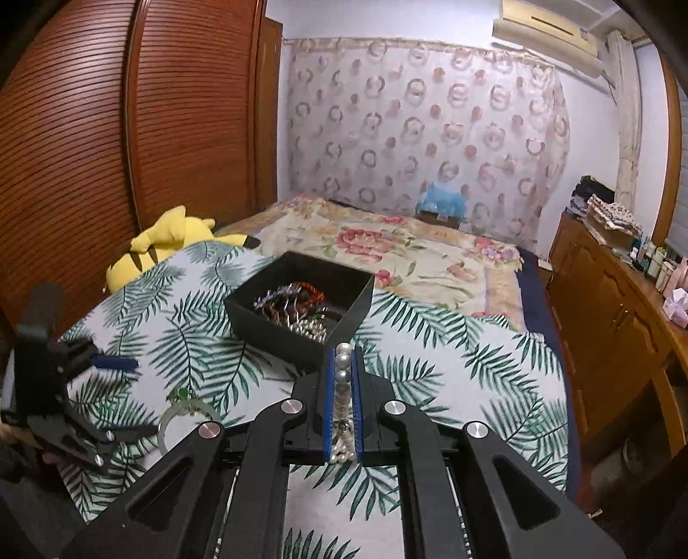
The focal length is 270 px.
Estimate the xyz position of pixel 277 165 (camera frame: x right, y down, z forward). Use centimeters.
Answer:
(-62.0, -120.0, 229.7)

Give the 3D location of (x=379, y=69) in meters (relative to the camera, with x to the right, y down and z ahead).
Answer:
(0.292, -1.715, 1.516)

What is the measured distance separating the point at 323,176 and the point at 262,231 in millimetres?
1311

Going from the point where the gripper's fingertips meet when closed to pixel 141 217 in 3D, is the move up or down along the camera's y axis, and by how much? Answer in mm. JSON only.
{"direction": "up", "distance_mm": 320}

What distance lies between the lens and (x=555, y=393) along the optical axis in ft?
0.744

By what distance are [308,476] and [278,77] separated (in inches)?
104.66

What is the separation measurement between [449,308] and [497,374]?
0.575m

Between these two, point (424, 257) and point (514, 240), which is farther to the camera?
point (514, 240)

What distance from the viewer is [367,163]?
198.7cm

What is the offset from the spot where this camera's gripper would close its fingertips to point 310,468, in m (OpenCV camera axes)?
(-0.028, 0.111, 0.053)

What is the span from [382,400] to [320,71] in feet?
8.057

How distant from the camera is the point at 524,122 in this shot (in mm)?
1292

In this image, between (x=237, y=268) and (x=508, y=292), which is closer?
(x=237, y=268)

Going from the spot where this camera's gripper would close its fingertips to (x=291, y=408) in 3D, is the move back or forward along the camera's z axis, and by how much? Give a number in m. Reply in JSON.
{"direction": "back", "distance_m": 0.053}

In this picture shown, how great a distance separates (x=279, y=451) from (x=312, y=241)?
1148 mm

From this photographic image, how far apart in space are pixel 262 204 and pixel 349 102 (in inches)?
46.02

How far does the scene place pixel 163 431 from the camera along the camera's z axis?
18.7 centimetres

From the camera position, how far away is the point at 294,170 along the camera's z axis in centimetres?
226.8

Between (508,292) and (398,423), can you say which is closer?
(398,423)

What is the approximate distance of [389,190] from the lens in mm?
2042

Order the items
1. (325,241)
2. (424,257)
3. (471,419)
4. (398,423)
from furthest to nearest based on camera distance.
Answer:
(325,241) > (424,257) > (471,419) > (398,423)

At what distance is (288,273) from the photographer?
1.189ft

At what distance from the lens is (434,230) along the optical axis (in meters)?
1.337

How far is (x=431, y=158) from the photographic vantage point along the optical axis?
5.858ft

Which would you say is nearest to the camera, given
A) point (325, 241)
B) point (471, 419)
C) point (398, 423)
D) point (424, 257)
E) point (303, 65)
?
point (398, 423)

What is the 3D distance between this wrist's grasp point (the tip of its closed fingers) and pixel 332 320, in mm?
201

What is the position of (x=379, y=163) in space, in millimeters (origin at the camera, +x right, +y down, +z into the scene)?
(299, -1022, 1956)
